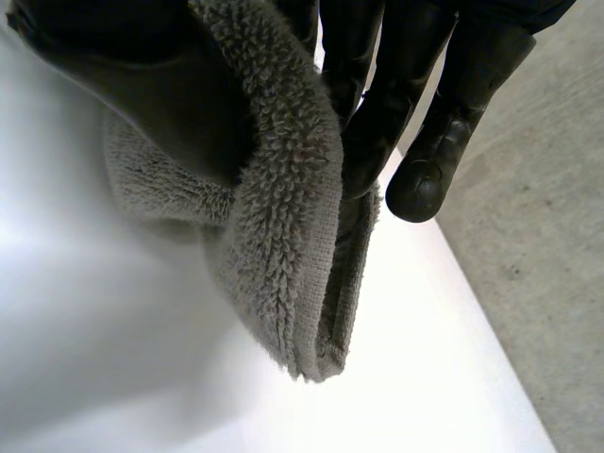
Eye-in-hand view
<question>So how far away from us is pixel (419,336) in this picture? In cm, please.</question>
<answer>About 41.6 centimeters.</answer>
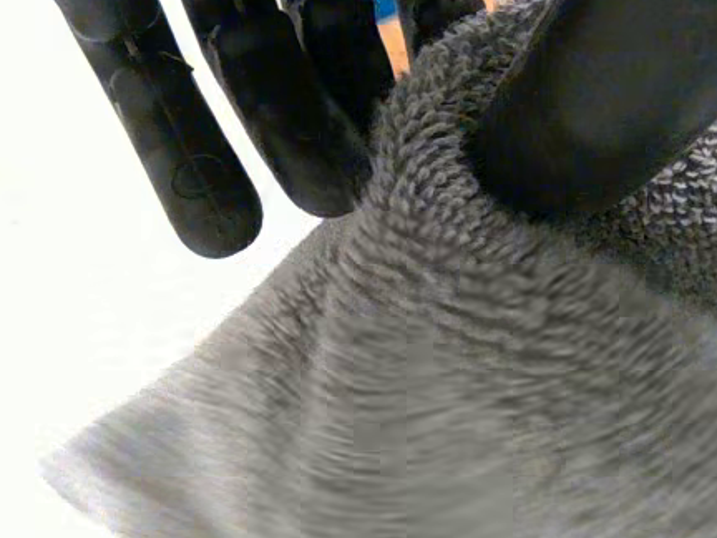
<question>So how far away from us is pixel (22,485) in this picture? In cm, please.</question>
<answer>About 43.1 centimeters.</answer>
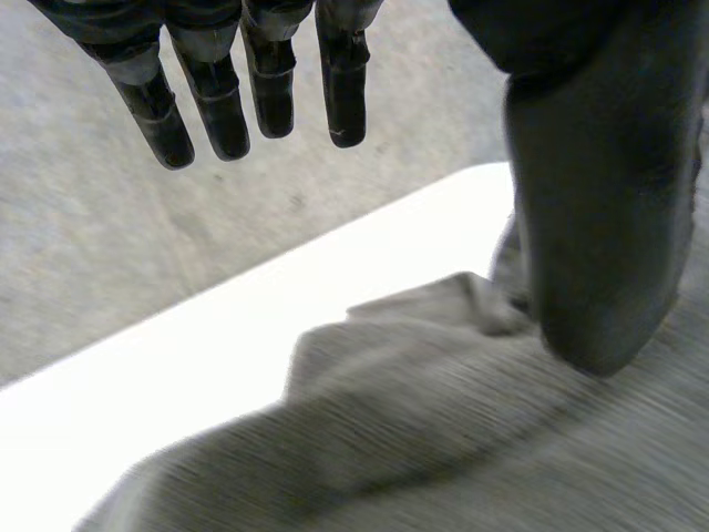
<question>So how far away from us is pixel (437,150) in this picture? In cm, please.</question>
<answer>About 90.5 centimeters.</answer>
